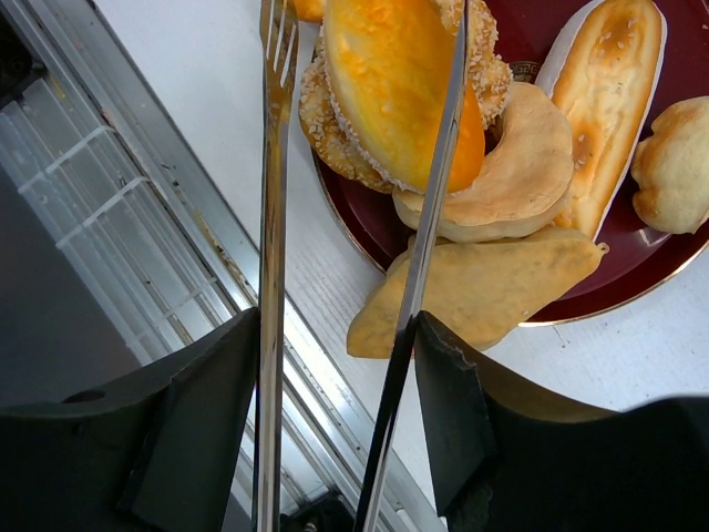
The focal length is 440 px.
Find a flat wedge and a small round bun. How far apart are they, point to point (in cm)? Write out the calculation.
Flat wedge: pixel (487, 294), depth ≈ 25.2 cm
Small round bun: pixel (676, 166), depth ≈ 24.5 cm
Difference across the image ≈ 12.9 cm
Depth difference = 25.2 - 24.5 = 0.7 cm
Straight-line distance = sqrt(difference across the image^2 + depth difference^2) = sqrt(12.9^2 + 0.7^2) = 12.9 cm
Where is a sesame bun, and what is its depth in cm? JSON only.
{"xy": [321, 122], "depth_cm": 24.3}
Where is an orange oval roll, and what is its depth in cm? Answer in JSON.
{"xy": [399, 78], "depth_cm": 19.3}
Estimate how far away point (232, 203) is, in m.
0.339
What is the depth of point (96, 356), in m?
0.363
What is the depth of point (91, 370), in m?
0.365
